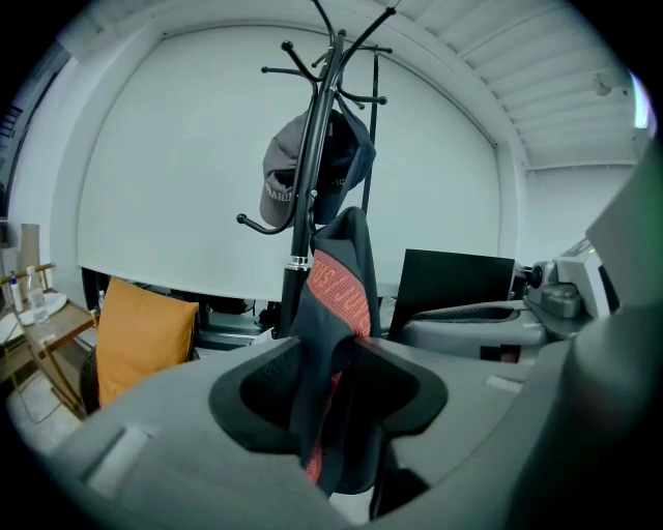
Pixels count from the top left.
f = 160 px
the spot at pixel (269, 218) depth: 36.3 centimetres
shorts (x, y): not in this picture
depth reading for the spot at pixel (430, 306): 41.9 centimetres
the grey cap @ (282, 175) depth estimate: 27.9 centimetres
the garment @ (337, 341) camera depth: 9.7 centimetres
